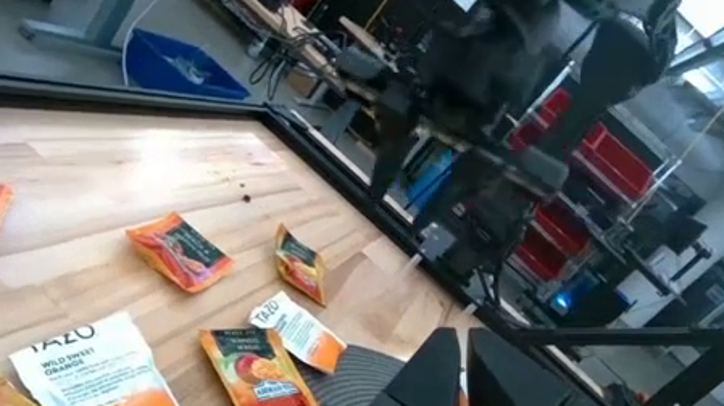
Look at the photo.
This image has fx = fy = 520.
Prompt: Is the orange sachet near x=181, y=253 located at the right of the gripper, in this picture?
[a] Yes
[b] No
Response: b

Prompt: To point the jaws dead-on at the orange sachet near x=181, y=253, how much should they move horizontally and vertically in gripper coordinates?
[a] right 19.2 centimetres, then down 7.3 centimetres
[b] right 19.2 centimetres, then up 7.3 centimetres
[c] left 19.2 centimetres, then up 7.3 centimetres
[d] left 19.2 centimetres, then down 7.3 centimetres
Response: d

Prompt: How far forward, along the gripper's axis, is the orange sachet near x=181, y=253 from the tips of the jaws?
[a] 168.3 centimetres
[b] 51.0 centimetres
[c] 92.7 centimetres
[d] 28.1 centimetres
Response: d

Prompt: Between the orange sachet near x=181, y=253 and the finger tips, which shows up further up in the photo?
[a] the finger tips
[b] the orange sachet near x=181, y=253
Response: b

